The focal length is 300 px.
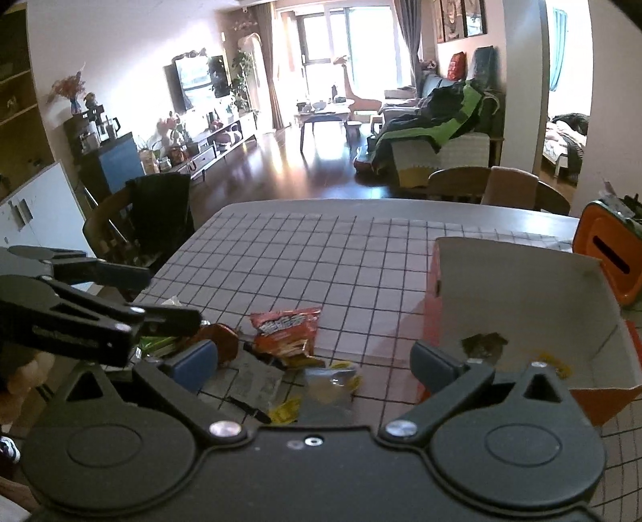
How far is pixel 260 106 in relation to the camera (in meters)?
4.160

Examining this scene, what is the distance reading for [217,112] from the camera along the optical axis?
11.599 ft

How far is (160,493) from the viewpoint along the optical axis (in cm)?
3.4

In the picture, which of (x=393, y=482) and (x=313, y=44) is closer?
(x=393, y=482)

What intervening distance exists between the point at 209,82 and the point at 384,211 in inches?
153.65

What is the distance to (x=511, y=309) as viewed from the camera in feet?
1.229

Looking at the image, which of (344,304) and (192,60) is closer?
(344,304)

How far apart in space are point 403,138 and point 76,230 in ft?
7.457

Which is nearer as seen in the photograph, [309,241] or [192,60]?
[309,241]

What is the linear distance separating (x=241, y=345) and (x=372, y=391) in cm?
19.4

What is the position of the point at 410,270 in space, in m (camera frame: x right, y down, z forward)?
(0.157, -0.002, 0.484)

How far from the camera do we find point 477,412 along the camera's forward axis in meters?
0.057

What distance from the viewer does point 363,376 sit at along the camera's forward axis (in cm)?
34.9

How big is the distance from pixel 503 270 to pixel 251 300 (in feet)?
1.279

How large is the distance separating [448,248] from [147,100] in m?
3.254

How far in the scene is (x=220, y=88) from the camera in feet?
11.562

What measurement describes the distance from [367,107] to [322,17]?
68.56 inches

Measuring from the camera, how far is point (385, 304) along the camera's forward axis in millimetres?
436

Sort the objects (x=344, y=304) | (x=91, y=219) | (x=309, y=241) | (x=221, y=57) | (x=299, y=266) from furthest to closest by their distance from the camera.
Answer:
(x=221, y=57) > (x=91, y=219) > (x=309, y=241) > (x=299, y=266) > (x=344, y=304)

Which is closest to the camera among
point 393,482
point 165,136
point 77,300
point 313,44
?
point 393,482

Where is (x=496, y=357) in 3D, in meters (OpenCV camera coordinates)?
(0.224, 0.107, 0.312)

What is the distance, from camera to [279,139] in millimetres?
4194

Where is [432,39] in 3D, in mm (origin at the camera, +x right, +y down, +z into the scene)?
(1726, -3459, 3201)
